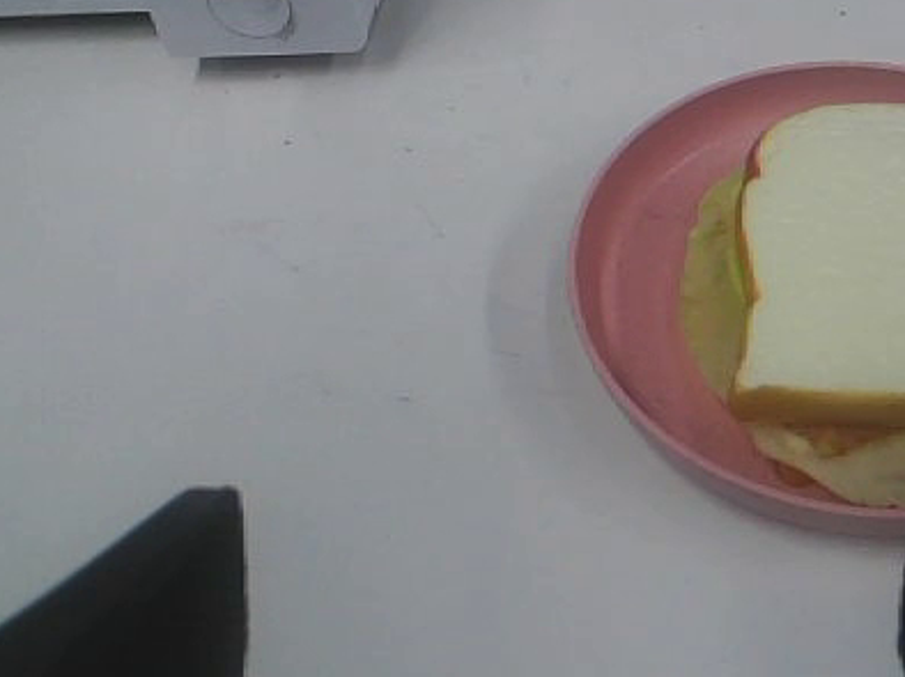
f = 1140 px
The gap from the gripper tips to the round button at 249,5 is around 43.7 cm.
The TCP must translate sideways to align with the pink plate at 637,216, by 3.2 cm right.
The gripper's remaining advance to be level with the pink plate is 33.6 cm.
